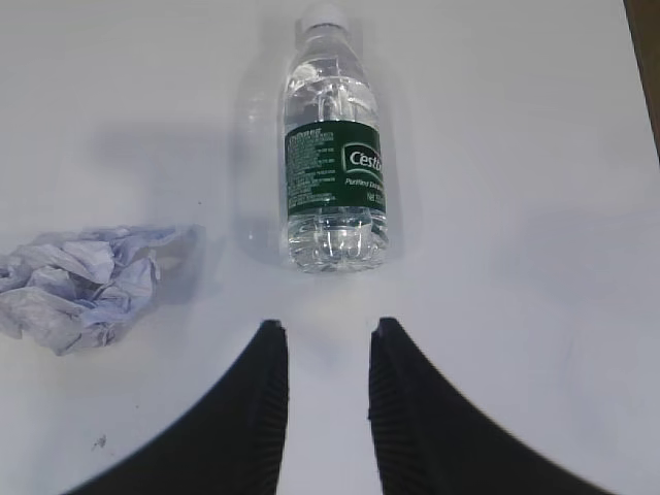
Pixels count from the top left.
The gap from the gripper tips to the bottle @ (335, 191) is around 17 cm.
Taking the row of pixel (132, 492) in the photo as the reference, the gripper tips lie above it.
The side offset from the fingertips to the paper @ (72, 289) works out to 14 cm to the left.
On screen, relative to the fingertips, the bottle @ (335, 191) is higher.
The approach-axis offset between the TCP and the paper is 14 cm.
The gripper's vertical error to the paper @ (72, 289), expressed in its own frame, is 7 cm down.
